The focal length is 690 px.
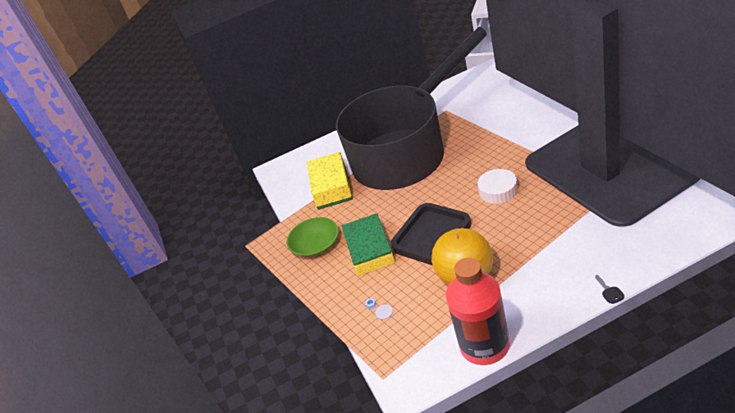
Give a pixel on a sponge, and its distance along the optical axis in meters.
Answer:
[367, 244], 1.029 meters

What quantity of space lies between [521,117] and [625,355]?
873 mm

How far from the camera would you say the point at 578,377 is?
1.768m

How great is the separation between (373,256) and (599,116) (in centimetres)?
37.3

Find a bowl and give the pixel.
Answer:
[312,237]

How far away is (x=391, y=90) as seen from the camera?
47.93 inches

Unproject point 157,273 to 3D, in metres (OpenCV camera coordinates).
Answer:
(-0.751, 0.239, 2.482)

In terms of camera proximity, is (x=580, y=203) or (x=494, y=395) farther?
(x=494, y=395)

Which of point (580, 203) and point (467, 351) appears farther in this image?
point (580, 203)

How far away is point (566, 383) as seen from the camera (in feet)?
5.782

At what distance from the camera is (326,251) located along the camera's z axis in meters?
1.083

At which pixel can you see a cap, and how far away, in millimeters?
[497,186], 1067 millimeters

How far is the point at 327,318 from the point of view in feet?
3.211

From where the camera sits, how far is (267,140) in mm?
2525

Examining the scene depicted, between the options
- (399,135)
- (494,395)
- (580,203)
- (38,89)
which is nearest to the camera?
(580,203)

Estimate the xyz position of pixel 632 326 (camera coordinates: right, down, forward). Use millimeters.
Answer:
(702, 318, 1839)

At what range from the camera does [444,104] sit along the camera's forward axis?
130.5 cm

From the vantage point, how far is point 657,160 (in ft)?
3.405

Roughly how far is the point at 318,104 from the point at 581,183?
1.603 m

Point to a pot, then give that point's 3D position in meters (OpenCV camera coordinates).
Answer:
(395,123), at (0.051, -0.151, 1.261)

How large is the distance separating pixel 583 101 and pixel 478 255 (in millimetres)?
274
